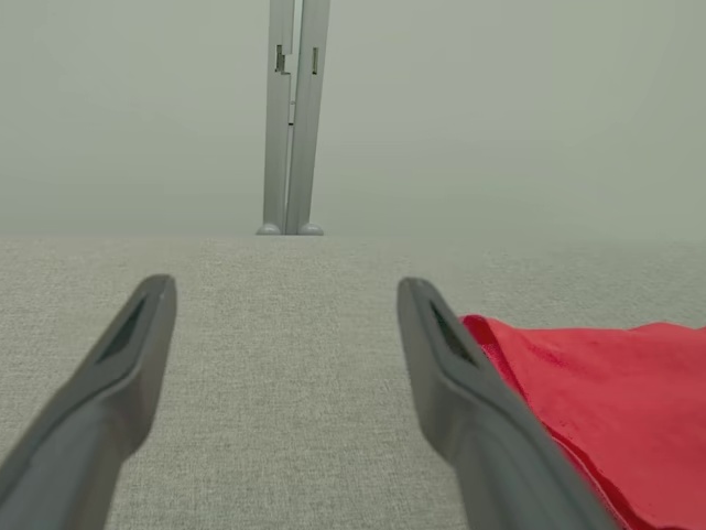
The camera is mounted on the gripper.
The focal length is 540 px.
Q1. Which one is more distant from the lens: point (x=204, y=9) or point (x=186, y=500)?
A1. point (x=204, y=9)

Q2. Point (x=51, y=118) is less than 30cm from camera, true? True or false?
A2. false

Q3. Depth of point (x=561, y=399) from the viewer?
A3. roughly 26.5cm

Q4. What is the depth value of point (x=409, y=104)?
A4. roughly 79.3cm

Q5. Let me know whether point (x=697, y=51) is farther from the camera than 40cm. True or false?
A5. true

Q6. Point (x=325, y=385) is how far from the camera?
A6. roughly 30.8cm

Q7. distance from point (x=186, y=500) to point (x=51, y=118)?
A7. roughly 63.6cm

